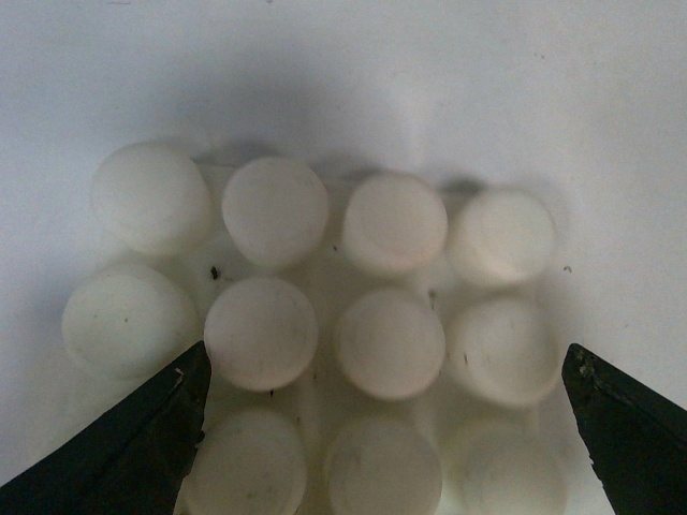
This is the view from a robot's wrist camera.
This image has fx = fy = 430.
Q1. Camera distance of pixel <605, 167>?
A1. ~0.142 m

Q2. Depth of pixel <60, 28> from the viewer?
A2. ~0.128 m

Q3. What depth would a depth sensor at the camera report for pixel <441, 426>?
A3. ~0.108 m

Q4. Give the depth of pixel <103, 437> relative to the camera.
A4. ~0.070 m

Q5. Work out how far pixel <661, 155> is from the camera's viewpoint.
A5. ~0.146 m

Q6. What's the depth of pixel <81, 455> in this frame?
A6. ~0.066 m

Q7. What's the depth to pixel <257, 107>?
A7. ~0.131 m

